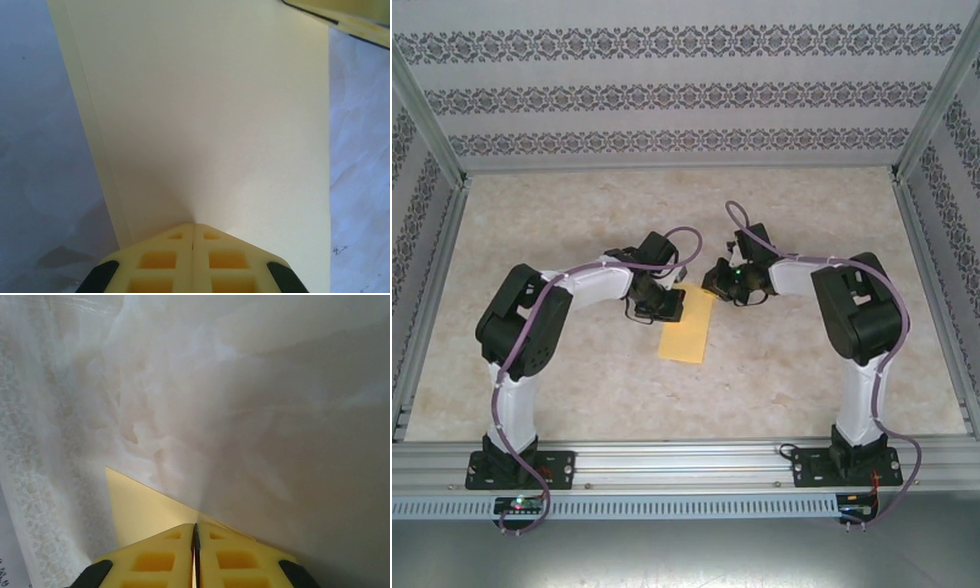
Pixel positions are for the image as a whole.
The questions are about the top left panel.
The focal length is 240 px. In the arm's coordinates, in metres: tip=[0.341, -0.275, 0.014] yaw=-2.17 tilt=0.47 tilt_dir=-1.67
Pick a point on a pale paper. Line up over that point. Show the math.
Pale paper: pixel (208, 110)
Spot straight below the gripper: (192, 235)
Error right in the picture ~ 0.005 m
Error up in the picture ~ 0.048 m
Picture right, in the arm's axes = (cos(yaw), sin(yaw)) = (cos(-2.17), sin(-2.17)) = (-0.564, -0.826)
Picture up, in the arm's axes = (-sin(yaw), cos(yaw)) = (0.826, -0.564)
Move = error right * picture right + error up * picture up = 0.005 * (-0.564, -0.826) + 0.048 * (0.826, -0.564) = (0.037, -0.031) m
Goal = tip + move = (0.341, -0.275) + (0.037, -0.031) = (0.378, -0.306) m
Length of the move = sqrt(0.037**2 + (-0.031)**2) = 0.048 m
Already lined up (within 0.02 m)? 0.048 >= 0.02, so no
